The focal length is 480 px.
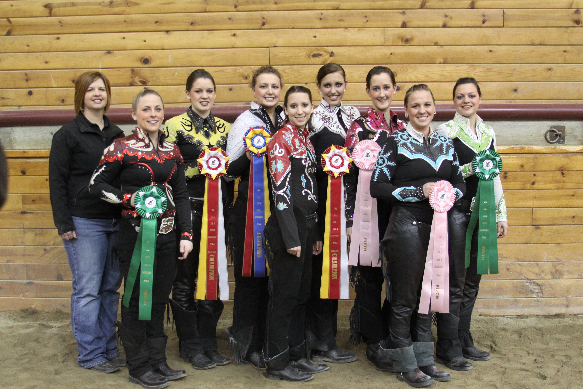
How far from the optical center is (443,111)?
3787 millimetres

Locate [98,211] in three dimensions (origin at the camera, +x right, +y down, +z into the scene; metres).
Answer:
(-1.14, 0.10, 2.85)

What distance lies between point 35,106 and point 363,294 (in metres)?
2.96

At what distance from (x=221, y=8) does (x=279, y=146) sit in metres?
1.78

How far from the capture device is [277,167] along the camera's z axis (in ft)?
8.46

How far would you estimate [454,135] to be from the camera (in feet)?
9.80

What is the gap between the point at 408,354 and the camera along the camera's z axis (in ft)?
8.80

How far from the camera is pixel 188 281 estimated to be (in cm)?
292

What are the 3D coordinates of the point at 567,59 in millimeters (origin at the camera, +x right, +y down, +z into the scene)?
(2219, -1083, 3867)

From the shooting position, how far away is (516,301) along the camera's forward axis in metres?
3.82

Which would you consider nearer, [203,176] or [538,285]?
[203,176]

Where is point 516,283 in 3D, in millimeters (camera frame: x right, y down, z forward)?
(1787, 706, 3816)

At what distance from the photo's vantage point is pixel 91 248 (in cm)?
286

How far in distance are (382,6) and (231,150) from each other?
1.90 m

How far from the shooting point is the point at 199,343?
9.73 feet

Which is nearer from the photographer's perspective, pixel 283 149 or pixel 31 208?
pixel 283 149

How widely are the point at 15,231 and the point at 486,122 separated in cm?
381

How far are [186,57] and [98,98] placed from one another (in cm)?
117

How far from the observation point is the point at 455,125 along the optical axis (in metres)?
3.02

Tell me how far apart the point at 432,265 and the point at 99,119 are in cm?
215

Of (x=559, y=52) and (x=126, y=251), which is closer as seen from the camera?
(x=126, y=251)
